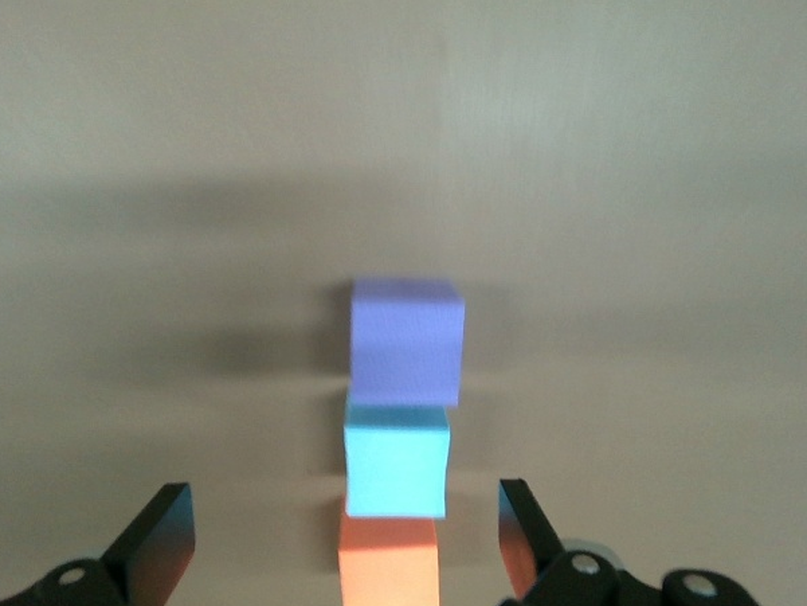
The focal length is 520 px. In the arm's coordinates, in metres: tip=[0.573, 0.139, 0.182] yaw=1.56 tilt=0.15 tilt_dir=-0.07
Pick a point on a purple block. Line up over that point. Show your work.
Purple block: at (407, 341)
Where the gripper would land: (360, 352)
Gap right in the picture ≈ 0.025 m
Gap up in the picture ≈ 0.005 m
Picture right, in the arm's axes = (cos(yaw), sin(yaw)) = (cos(1.56), sin(1.56)) = (0.011, 1.000)
Picture up, in the arm's axes = (-sin(yaw), cos(yaw)) = (-1.000, 0.011)
Move = gap right × picture right + gap up × picture up = 0.025 × (0.011, 1.000) + 0.005 × (-1.000, 0.011) = (-0.005, 0.025) m
Target = tip + move = (0.573, 0.139) + (-0.005, 0.025) = (0.568, 0.164) m
Distance to move = √((-0.005)² + 0.025²) = 0.025 m
Already lined up (within 0.02 m)? 0.025 ≥ 0.02, so no
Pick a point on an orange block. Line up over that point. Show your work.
Orange block: at (391, 575)
Where the gripper would land: (360, 352)
Gap right in the picture ≈ 0.016 m
Gap up in the picture ≈ -0.155 m
Picture right, in the arm's axes = (cos(yaw), sin(yaw)) = (cos(1.56), sin(1.56)) = (0.011, 1.000)
Picture up, in the arm's axes = (-sin(yaw), cos(yaw)) = (-1.000, 0.011)
Move = gap right × picture right + gap up × picture up = 0.016 × (0.011, 1.000) + (-0.155) × (-1.000, 0.011) = (0.155, 0.014) m
Target = tip + move = (0.573, 0.139) + (0.155, 0.014) = (0.728, 0.153) m
Distance to move = √(0.155² + 0.014²) = 0.156 m
Already lined up (within 0.02 m)? 0.156 ≥ 0.02, so no
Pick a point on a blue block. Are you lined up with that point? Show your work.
Blue block: at (399, 460)
Where the gripper would land: (360, 352)
Gap right in the picture ≈ 0.021 m
Gap up in the picture ≈ -0.071 m
Picture right, in the arm's axes = (cos(yaw), sin(yaw)) = (cos(1.56), sin(1.56)) = (0.011, 1.000)
Picture up, in the arm's axes = (-sin(yaw), cos(yaw)) = (-1.000, 0.011)
Move = gap right × picture right + gap up × picture up = 0.021 × (0.011, 1.000) + (-0.071) × (-1.000, 0.011) = (0.071, 0.020) m
Target = tip + move = (0.573, 0.139) + (0.071, 0.020) = (0.644, 0.159) m
Distance to move = √(0.071² + 0.020²) = 0.074 m
Lined up (within 0.02 m)? 0.074 ≥ 0.02, so no
